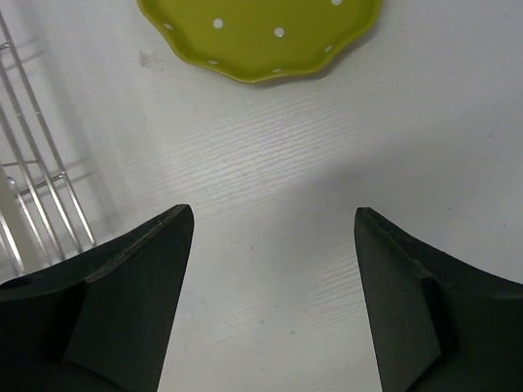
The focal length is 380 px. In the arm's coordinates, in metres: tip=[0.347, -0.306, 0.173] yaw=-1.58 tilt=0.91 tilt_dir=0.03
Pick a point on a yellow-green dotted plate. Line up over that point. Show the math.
Yellow-green dotted plate: at (262, 0)
Spot straight below the gripper: (289, 197)
Gap right in the image: about -0.021 m
Gap up in the image: about 0.149 m
Image right, in the arm's axes = (cos(yaw), sin(yaw)) = (cos(-1.58), sin(-1.58)) = (-0.009, -1.000)
Image up, in the arm's axes = (-sin(yaw), cos(yaw)) = (1.000, -0.009)
Move = gap right * image right + gap up * image up = -0.021 * (-0.009, -1.000) + 0.149 * (1.000, -0.009) = (0.149, 0.020) m
Goal = tip + move = (0.347, -0.306) + (0.149, 0.020) = (0.496, -0.286) m
Length of the move = sqrt(0.149^2 + 0.020^2) = 0.150 m
Already lined up (within 0.02 m)? 0.150 >= 0.02, so no
